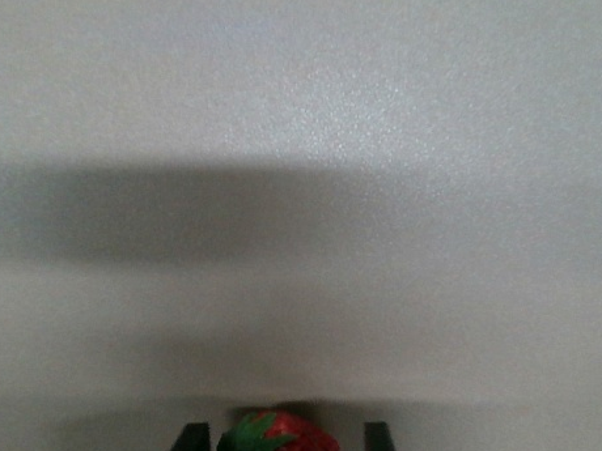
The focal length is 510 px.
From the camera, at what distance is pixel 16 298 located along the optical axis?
0.160 metres

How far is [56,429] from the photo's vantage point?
0.540 ft

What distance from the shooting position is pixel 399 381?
0.165 metres

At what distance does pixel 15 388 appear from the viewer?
0.163 meters

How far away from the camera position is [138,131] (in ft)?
0.508

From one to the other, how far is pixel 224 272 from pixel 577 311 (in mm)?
117

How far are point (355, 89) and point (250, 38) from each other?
34mm

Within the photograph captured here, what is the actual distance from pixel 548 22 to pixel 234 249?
117mm

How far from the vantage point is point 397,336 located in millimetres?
163

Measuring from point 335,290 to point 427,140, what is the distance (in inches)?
2.16

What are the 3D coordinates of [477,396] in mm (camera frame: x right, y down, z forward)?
(60, 58, 166)

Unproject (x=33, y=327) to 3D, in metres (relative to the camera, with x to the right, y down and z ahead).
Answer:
(-0.084, 0.032, 0.161)

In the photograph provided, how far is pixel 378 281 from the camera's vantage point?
161 mm

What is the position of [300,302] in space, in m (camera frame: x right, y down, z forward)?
(0.000, 0.025, 0.161)

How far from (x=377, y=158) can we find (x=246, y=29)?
54 millimetres

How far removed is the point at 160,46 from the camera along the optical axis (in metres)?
0.152

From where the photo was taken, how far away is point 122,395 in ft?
0.537

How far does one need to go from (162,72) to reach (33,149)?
0.148 ft
